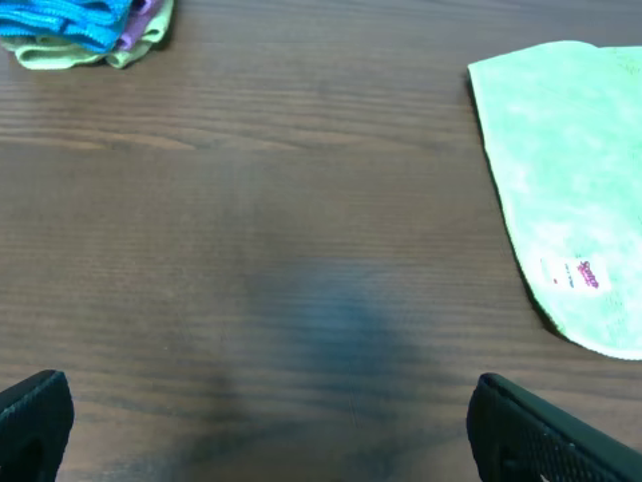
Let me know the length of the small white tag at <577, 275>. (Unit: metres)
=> Around 0.038 m, longest side.
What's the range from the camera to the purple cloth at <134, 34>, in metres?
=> 0.346 m, roughly.
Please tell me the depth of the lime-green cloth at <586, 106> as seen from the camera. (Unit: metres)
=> Around 0.340 m.
